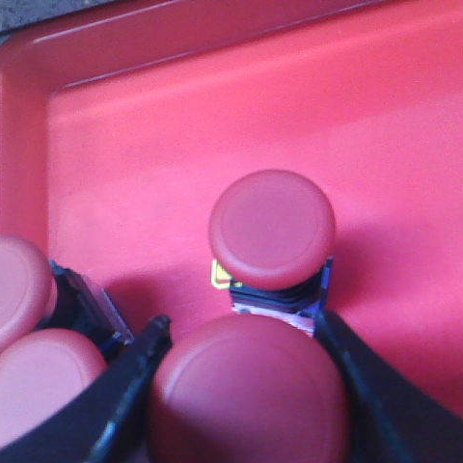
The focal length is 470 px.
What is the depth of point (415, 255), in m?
0.210
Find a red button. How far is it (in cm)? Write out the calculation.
Pixel: (272, 226)
Opposite edges: (230, 272), (316, 186)
Span in pixels = √((316 − 230)² + (272 − 186)²) = 122 px
Real span ≈ 3.7 cm
Depth = focal length × real span / span in pixels = 470 × 3.7 / 122 = 14.3 cm
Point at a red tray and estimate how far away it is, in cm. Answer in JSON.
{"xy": [411, 106], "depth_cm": 24.1}
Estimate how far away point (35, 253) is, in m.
0.154
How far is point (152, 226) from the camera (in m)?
0.236
